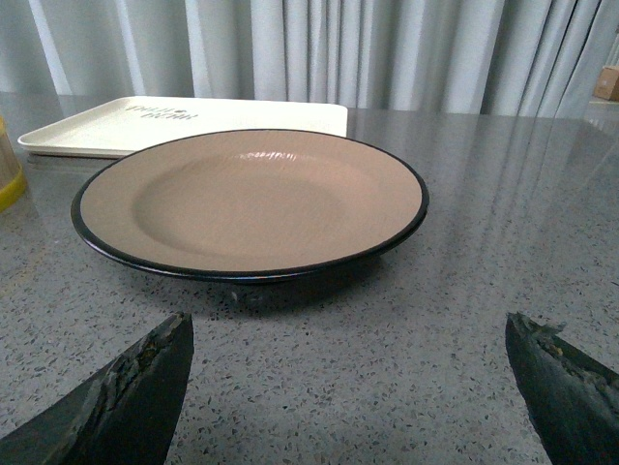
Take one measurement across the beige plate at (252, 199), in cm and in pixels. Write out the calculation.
Real span ≈ 20.5 cm
Opposite edges: (72, 206), (427, 206)
Span in pixels = 427 − 72 = 355 px
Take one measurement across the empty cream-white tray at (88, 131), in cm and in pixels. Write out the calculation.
Real span ≈ 44.3 cm
Opposite edges: (19, 137), (344, 106)
Span in pixels = √((344 − 19)² + (137 − 106)²) = 326 px
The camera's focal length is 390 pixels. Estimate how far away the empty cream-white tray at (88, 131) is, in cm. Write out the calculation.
Distance from the camera = focal length × real span / span in pixels = 390 × 44.3 / 326 = 53.0 cm
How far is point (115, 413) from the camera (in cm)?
6.7
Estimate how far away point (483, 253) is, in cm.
27.5
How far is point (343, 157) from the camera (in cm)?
31.9
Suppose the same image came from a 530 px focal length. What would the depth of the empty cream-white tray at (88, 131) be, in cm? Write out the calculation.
Distance from the camera = focal length × real span / span in pixels = 530 × 44.3 / 326 = 72.0 cm
